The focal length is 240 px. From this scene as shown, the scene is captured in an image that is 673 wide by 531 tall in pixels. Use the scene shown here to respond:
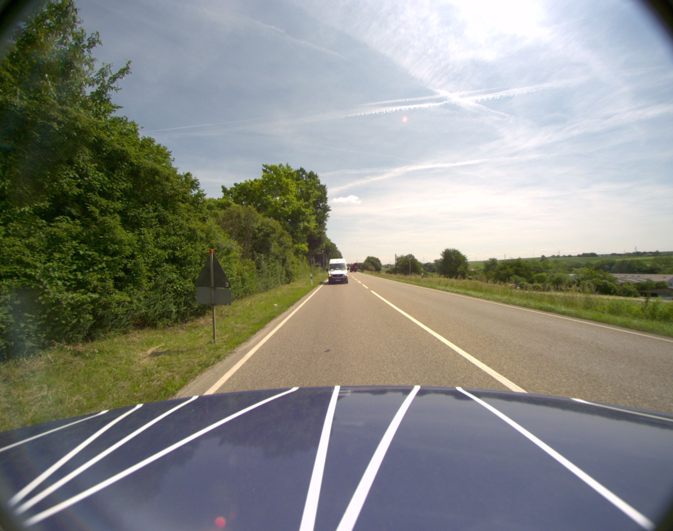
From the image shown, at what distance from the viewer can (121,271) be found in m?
5.96

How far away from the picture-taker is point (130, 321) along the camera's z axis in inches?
236

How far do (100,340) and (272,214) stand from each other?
25082 mm

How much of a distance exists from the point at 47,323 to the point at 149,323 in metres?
2.37

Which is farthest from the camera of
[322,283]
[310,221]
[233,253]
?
[310,221]

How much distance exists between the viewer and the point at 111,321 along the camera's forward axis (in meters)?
5.42

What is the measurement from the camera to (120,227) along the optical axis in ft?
19.6

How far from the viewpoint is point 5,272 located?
3.68 metres

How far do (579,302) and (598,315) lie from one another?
121 inches

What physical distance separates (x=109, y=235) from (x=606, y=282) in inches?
4262

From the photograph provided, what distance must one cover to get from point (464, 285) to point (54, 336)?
1968cm

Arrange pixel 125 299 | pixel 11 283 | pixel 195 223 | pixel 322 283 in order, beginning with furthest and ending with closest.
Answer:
1. pixel 322 283
2. pixel 195 223
3. pixel 125 299
4. pixel 11 283

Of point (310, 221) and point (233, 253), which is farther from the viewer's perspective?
point (310, 221)

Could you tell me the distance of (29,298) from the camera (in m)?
3.96

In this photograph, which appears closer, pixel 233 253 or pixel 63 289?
pixel 63 289

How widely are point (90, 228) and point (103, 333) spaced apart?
2400 mm

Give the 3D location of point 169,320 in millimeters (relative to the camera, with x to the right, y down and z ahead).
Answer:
(-5531, 1729, 7757)

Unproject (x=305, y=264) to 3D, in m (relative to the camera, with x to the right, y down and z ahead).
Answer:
(-4.89, -0.62, 35.94)

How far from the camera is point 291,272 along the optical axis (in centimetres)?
2365

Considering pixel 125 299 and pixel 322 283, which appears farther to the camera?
pixel 322 283

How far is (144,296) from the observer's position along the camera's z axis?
271 inches

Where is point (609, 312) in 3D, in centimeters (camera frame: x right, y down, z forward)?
(930, 151, 810)

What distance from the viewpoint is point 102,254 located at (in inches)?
206
